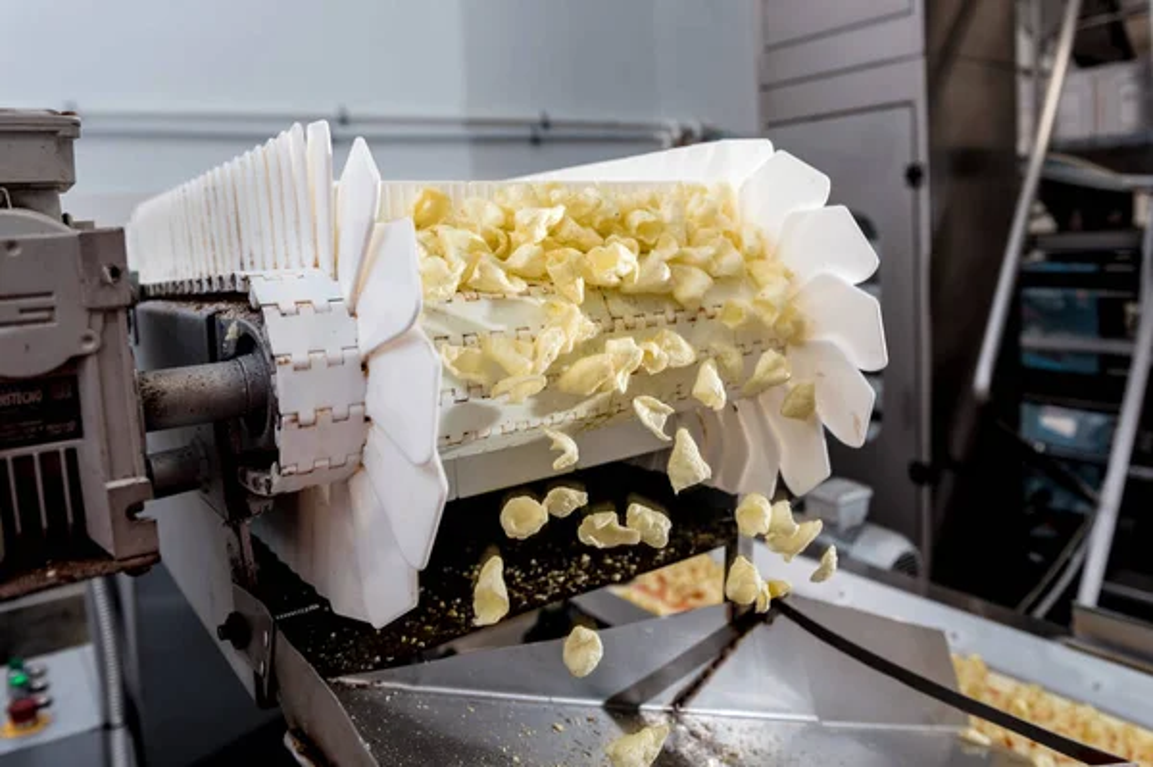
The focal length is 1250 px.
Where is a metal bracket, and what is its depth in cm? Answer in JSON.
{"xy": [252, 641], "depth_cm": 78.3}
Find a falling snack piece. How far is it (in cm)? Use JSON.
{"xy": [490, 594], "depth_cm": 74.7}
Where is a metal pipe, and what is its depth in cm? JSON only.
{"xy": [202, 393], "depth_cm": 69.3}
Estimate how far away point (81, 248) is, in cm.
62.8
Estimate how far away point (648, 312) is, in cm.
81.4
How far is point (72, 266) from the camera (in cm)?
62.6
